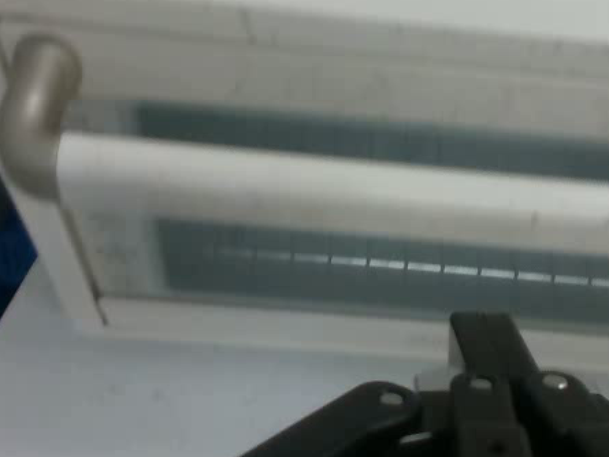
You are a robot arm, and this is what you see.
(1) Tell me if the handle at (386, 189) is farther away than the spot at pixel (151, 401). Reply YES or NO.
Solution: NO
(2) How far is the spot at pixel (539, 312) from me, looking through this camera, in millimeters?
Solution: Somewhere near 495 millimeters.
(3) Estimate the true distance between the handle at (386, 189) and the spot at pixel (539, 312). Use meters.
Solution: ~0.276 meters
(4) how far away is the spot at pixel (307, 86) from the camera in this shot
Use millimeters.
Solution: Maybe 279 millimeters.
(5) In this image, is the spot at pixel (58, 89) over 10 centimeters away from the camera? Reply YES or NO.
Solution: YES
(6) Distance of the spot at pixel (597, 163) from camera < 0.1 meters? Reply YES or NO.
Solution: NO
